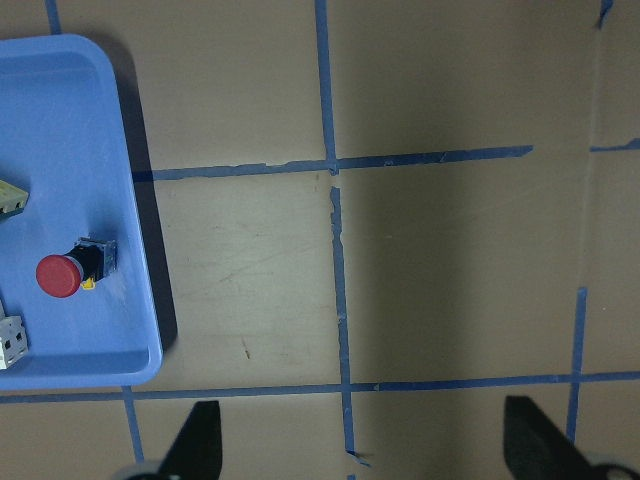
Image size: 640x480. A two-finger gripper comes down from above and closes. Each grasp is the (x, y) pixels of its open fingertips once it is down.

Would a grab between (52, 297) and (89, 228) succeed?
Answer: Yes

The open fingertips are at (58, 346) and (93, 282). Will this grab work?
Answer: No

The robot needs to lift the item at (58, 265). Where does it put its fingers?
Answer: [[55, 239], [94, 294]]

